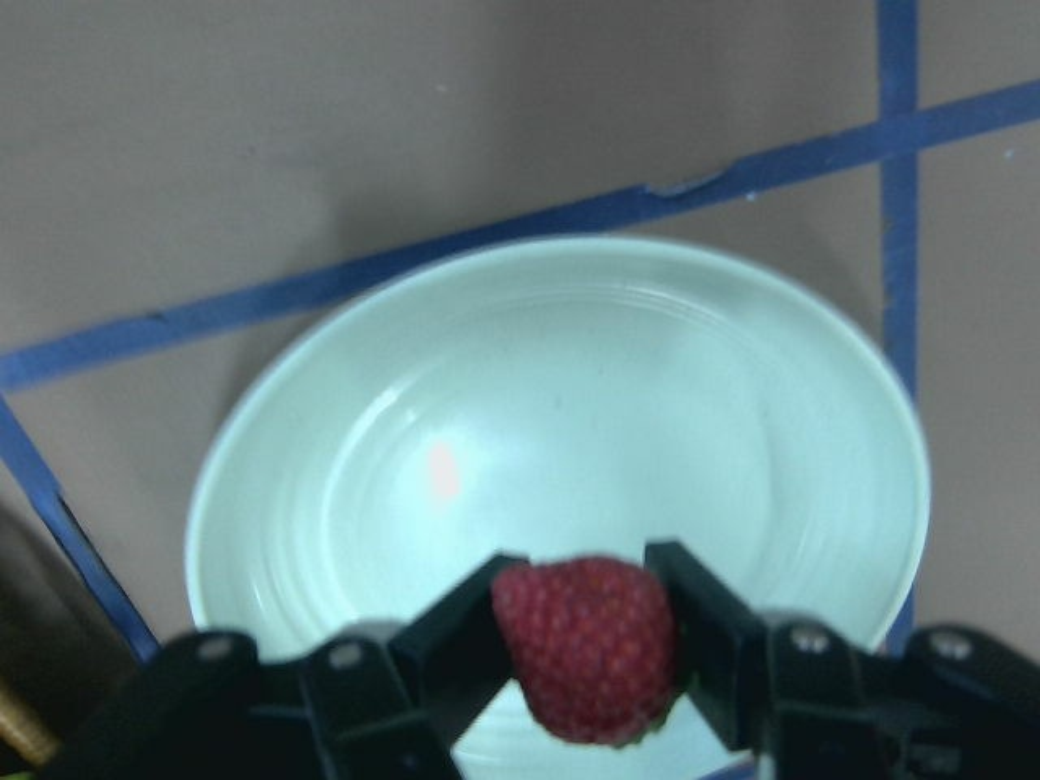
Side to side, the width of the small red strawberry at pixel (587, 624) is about 2.7 centimetres.
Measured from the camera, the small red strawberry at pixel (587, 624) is 11.9 centimetres away.
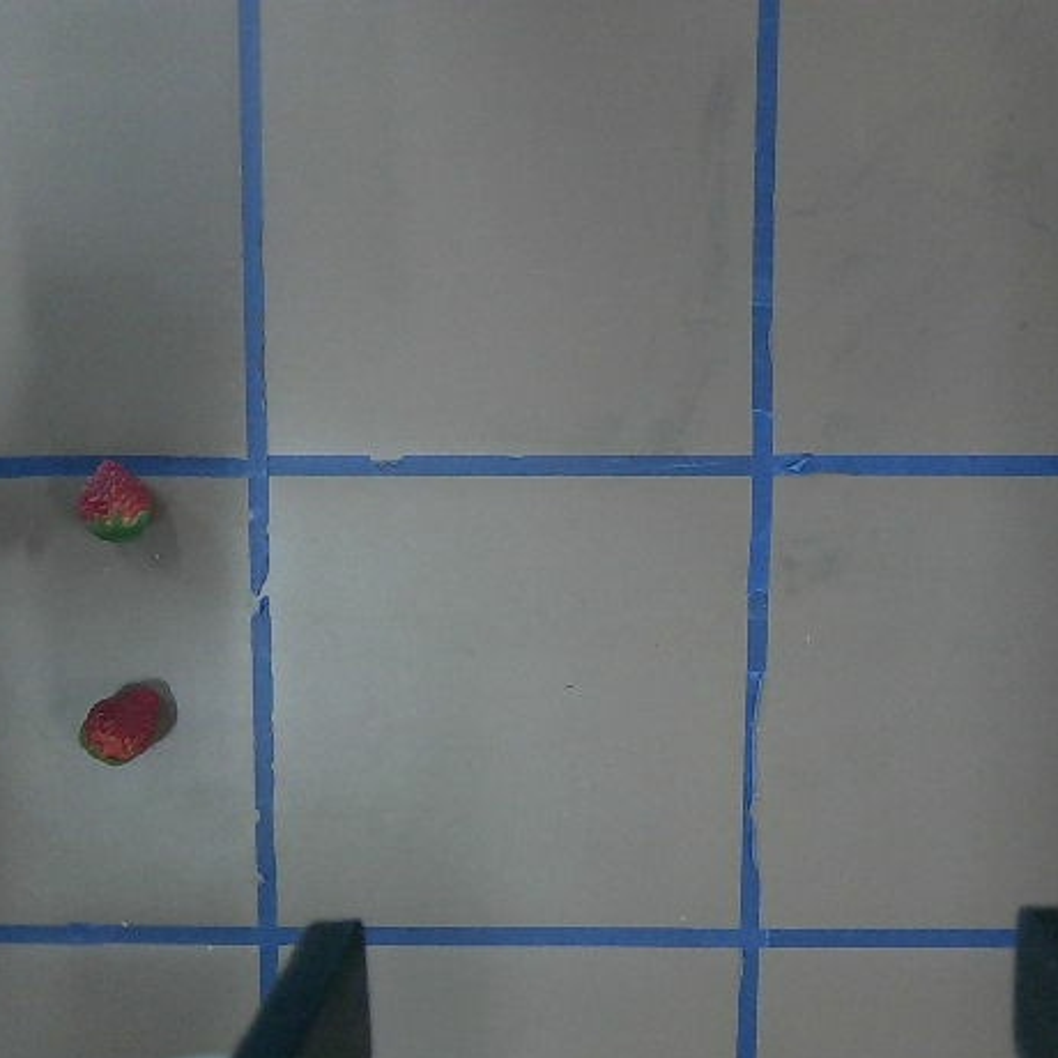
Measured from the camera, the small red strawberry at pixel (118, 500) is 49.5 centimetres away.
